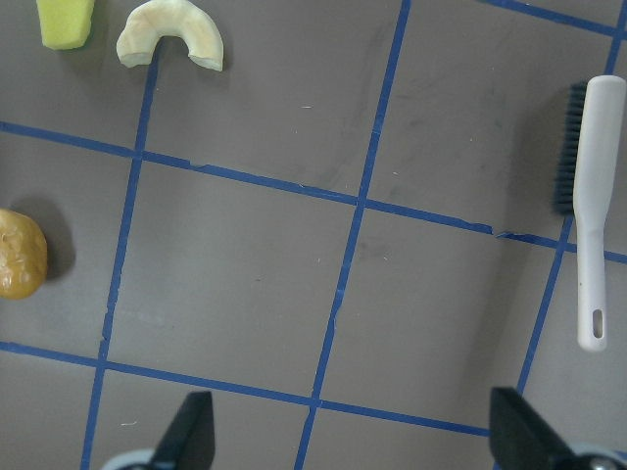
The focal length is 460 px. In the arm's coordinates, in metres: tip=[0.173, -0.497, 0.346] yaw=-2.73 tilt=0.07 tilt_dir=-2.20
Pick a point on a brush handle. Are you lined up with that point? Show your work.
Brush handle: pixel (603, 107)
Going straight down, the gripper lands at: (309, 267)
Gap right in the picture ≈ 0.292 m
Gap up in the picture ≈ 0.161 m
Picture right, in the arm's axes = (cos(yaw), sin(yaw)) = (cos(-2.73), sin(-2.73)) = (-0.916, -0.400)
Picture up, in the arm's axes = (-sin(yaw), cos(yaw)) = (0.400, -0.916)
Move = gap right × picture right + gap up × picture up = 0.292 × (-0.916, -0.400) + 0.161 × (0.400, -0.916) = (-0.203, -0.264) m
Target = tip + move = (0.173, -0.497) + (-0.203, -0.264) = (-0.030, -0.761) m
Distance to move = √((-0.203)² + (-0.264)²) = 0.333 m
Lined up (within 0.02 m)? 0.333 ≥ 0.02, so no
